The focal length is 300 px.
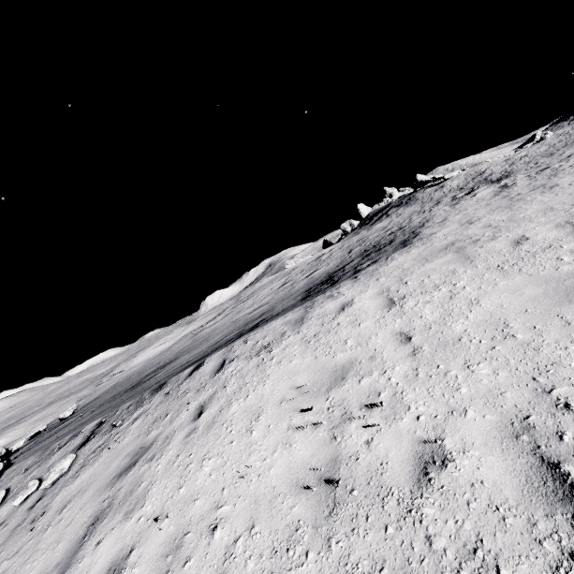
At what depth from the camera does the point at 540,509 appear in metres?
2.44

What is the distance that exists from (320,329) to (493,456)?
13.3 ft

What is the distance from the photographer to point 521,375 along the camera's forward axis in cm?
360

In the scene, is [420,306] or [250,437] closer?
[250,437]

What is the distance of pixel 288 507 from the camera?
136 inches

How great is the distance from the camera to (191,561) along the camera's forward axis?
3352 millimetres

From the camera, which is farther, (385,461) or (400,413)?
(400,413)

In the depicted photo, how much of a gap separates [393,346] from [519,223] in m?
5.72

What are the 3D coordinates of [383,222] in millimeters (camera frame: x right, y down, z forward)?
(9021, -5992, 27847)

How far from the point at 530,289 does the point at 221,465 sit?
564 cm

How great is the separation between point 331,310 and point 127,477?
204 inches

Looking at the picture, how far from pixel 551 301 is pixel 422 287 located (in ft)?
7.63

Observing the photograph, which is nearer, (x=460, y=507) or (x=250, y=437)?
(x=460, y=507)

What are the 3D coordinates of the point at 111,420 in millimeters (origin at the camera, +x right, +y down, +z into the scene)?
(-4526, 3477, 7813)

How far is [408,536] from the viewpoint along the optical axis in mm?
2703

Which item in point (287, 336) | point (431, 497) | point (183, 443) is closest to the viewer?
point (431, 497)

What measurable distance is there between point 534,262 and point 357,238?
63.7 feet

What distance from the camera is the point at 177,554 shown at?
11.5 feet

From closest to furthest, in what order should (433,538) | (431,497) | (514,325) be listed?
(433,538), (431,497), (514,325)

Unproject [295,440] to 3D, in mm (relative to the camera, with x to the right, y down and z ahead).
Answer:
(123, 2188, 4257)

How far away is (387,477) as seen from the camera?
3275 mm

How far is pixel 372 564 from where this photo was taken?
8.68ft

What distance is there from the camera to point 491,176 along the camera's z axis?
22.0 metres
